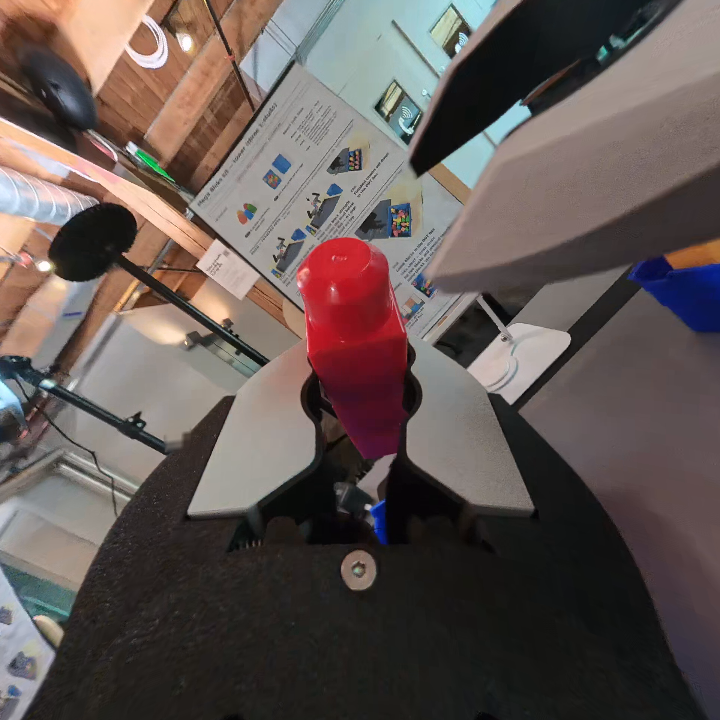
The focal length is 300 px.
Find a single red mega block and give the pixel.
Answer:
[352,335]

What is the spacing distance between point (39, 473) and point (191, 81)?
540.0 centimetres

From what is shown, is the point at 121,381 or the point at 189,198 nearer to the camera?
the point at 189,198

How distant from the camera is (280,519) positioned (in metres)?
0.060

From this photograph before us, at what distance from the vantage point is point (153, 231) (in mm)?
4033

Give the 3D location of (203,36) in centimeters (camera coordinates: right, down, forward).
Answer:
(-157.8, -326.3, 305.1)

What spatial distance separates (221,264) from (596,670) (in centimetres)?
284.6

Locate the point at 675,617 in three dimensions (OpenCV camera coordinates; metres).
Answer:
(0.225, 0.184, 0.215)

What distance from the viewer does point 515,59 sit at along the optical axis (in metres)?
0.064

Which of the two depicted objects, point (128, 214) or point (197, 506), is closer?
point (197, 506)

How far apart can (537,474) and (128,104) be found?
14.331 feet

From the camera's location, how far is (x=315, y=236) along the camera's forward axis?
478mm

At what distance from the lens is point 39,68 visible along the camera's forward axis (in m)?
1.747

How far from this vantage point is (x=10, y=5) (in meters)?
1.817

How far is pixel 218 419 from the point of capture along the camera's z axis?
85mm

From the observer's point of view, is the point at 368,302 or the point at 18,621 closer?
the point at 368,302

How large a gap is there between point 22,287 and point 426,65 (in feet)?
17.982

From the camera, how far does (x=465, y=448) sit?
75 millimetres
